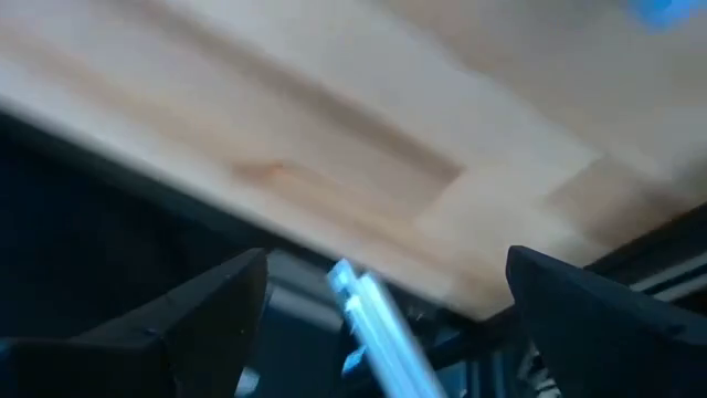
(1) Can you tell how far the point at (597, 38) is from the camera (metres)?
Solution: 0.114 m.
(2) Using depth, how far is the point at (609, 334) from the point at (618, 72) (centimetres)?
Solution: 9.4 cm.
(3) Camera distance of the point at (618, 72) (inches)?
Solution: 4.7 in.
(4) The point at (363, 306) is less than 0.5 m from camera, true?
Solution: Yep.
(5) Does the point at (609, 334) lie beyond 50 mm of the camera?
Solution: Yep.
